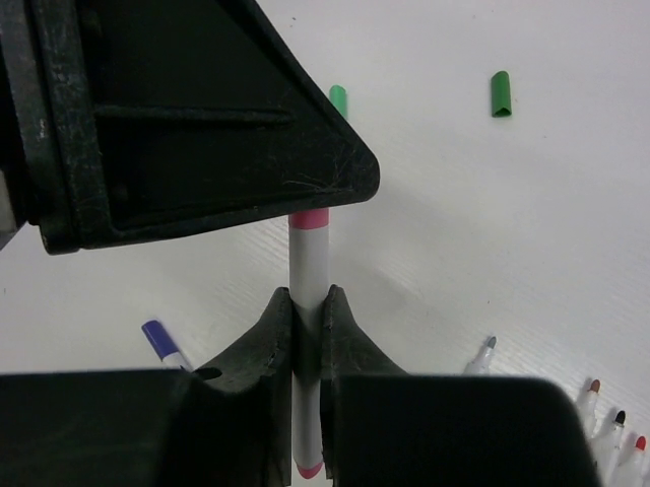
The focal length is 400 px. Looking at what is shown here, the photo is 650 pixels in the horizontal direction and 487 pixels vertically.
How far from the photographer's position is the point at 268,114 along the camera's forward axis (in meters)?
0.10

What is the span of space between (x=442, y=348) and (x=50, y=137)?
23.1 centimetres

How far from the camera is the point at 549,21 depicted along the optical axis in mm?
286

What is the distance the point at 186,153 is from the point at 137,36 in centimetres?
2.4

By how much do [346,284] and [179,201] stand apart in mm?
188

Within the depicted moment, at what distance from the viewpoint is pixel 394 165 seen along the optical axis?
28.3cm

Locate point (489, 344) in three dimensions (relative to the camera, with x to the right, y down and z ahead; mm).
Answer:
(97, 59, 239)

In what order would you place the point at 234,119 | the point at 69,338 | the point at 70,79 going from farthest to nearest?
the point at 69,338 → the point at 234,119 → the point at 70,79

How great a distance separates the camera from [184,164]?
89 mm

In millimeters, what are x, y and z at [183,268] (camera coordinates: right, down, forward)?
(-106, 16, 295)

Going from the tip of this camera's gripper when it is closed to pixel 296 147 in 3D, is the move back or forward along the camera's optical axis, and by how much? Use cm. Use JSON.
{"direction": "back", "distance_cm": 4.6}

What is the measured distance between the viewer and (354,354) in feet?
0.28

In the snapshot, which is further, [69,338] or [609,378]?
[69,338]

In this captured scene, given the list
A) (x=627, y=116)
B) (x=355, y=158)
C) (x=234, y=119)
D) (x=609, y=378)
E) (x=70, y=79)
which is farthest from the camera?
(x=627, y=116)

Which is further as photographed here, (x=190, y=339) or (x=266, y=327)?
(x=190, y=339)

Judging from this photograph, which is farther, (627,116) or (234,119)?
(627,116)

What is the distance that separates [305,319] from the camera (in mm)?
116

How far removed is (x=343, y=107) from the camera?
29.9 centimetres

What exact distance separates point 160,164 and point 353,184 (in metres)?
0.05

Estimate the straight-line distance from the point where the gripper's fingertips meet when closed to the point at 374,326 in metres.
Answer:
0.12

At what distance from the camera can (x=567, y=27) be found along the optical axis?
28.3 centimetres

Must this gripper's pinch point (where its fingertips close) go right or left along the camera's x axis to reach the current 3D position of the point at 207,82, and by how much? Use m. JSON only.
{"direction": "left", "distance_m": 0.021}

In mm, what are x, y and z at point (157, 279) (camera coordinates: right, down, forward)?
(-125, 25, 297)

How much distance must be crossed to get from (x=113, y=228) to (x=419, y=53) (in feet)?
0.95

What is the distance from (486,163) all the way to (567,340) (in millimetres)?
121

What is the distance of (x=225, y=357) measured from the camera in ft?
0.28

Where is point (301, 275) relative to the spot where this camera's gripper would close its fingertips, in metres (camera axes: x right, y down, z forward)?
(-0.003, -0.011, -0.028)
